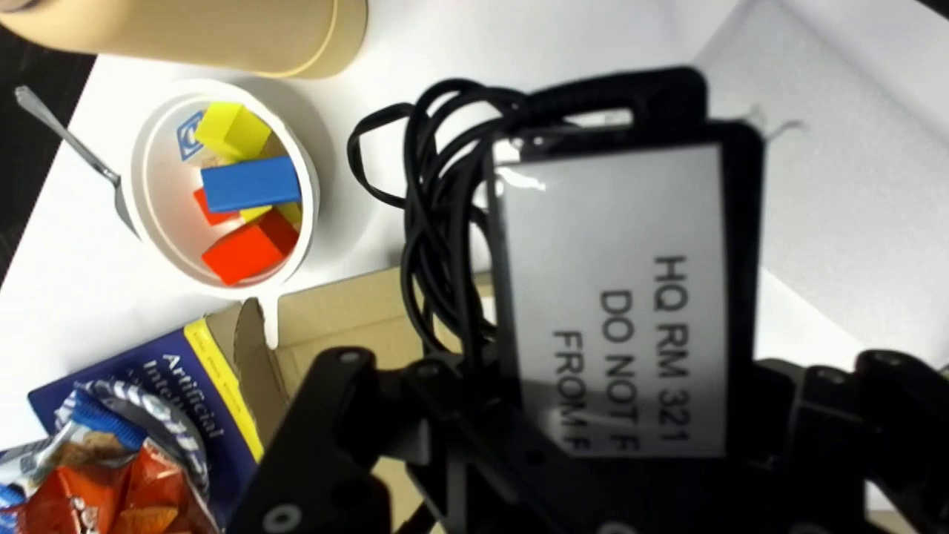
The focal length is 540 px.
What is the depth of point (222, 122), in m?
0.371
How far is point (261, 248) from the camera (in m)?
0.377
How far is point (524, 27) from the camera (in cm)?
35.9
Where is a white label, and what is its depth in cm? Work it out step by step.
Location: (614, 221)
Edge pixels: (513, 315), (725, 299)
Apparent span = sqrt((725 - 513)^2 + (315 - 299)^2) = 213 px
Physical span ≈ 4.1 cm
Depth = focal length * physical span / apparent span = 540 * 4.1 / 213 = 10.4 cm
